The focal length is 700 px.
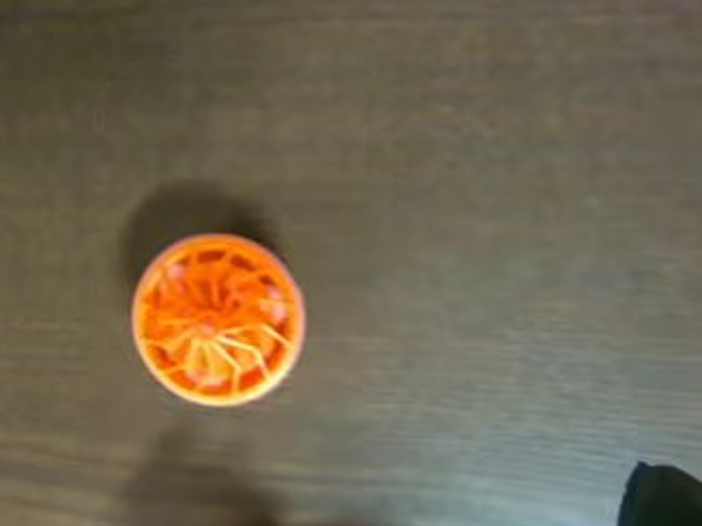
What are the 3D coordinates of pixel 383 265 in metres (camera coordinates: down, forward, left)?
(0.001, 0.231, -0.009)

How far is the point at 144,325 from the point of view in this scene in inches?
8.08

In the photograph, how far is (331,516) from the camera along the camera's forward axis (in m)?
0.234

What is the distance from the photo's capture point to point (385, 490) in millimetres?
234

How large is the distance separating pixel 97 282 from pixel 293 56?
0.099 metres

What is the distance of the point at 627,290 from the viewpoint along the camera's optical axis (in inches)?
9.23

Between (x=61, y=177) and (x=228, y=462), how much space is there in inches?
4.46

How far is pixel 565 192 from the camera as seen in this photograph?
0.764ft

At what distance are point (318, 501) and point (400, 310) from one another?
7.0 cm

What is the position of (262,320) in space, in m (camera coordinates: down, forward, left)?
(0.017, 0.207, 0.027)

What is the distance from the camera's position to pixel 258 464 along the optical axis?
23.2 cm

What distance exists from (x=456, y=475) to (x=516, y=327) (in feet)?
0.170

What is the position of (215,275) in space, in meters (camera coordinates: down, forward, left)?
(0.004, 0.205, 0.041)

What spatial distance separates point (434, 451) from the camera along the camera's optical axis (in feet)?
0.768

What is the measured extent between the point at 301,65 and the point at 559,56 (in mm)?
79

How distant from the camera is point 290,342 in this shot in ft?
0.685

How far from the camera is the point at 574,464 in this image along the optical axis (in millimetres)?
236

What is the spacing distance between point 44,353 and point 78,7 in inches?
4.67
